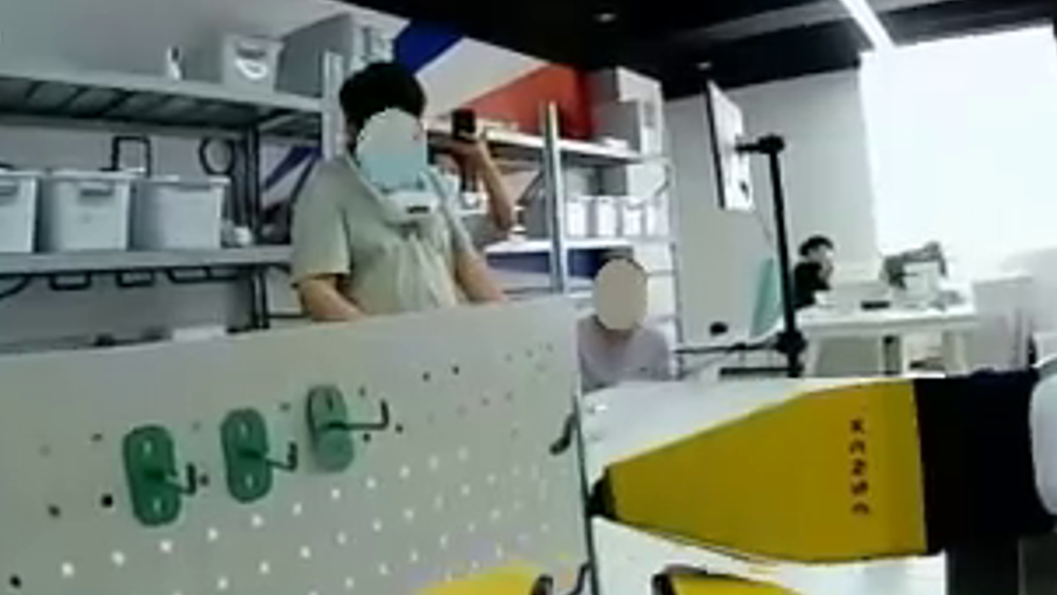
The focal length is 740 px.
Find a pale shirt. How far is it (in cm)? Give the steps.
Location: (390, 260)
Endpoints: (295, 213), (453, 271)
Span in the image = sqrt((453 - 295)^2 + (271 - 213)^2) = 168 px
Actual span ≈ 41.3 cm
Distance = focal length * actual span / span in the image = 740 * 41.3 / 168 = 181.9 cm
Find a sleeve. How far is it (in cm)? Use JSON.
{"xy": [320, 229], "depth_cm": 162.7}
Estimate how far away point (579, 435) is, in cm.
55.5
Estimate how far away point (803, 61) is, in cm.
601.2
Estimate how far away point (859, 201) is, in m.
5.767
